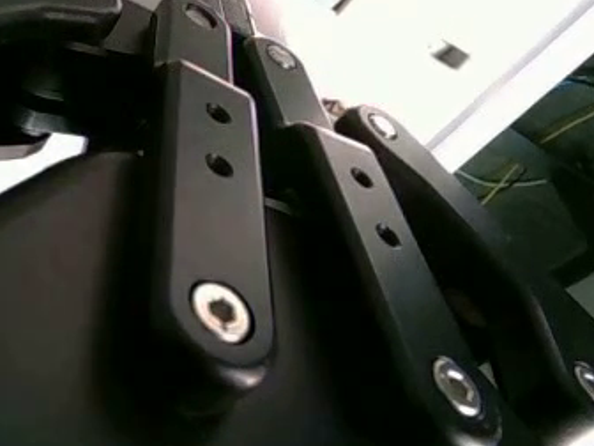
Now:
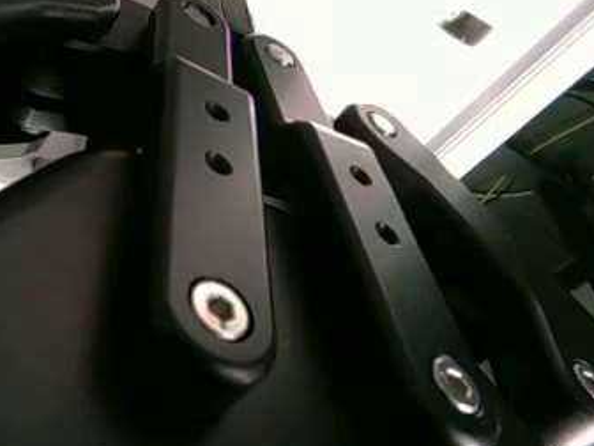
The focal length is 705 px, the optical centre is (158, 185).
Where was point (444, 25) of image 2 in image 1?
out of view
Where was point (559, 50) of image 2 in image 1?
out of view
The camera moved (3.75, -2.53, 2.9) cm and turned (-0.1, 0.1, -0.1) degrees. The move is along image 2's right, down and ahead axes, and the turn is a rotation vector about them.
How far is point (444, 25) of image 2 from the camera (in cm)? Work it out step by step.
Match in image 1: out of view, so can't triangulate
Estimated depth ≈ 19.5 cm
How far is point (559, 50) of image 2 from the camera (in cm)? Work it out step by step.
Match in image 1: out of view, so can't triangulate
Estimated depth ≈ 19.7 cm
